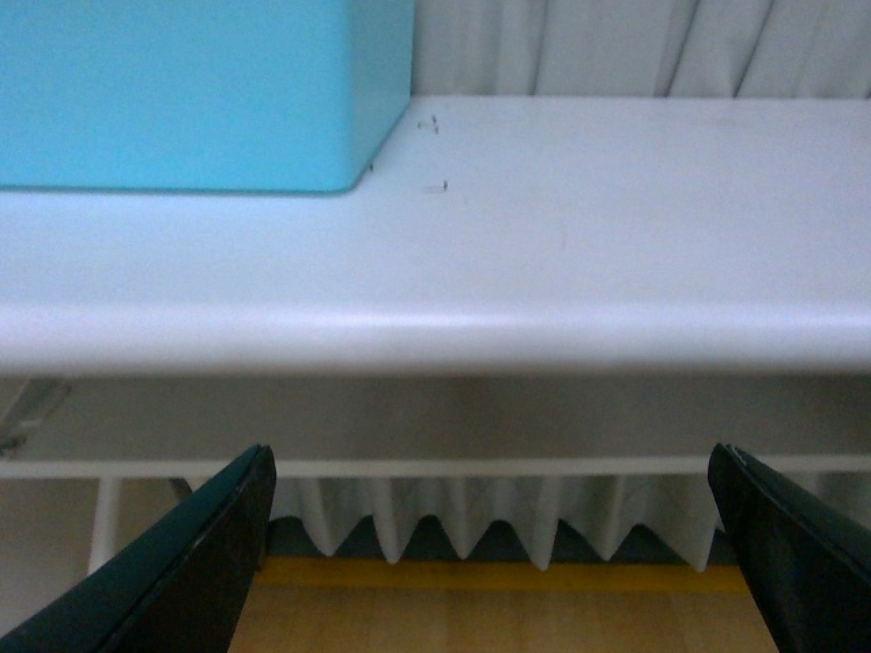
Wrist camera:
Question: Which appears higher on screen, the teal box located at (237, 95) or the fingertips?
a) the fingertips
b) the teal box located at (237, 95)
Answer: b)

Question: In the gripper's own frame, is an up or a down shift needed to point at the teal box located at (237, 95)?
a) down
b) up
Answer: b)

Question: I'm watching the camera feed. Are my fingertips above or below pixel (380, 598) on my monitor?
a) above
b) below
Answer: a)

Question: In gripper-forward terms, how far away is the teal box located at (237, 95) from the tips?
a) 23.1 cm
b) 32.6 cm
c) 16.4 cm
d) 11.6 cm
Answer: a)

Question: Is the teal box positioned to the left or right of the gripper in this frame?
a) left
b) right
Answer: a)

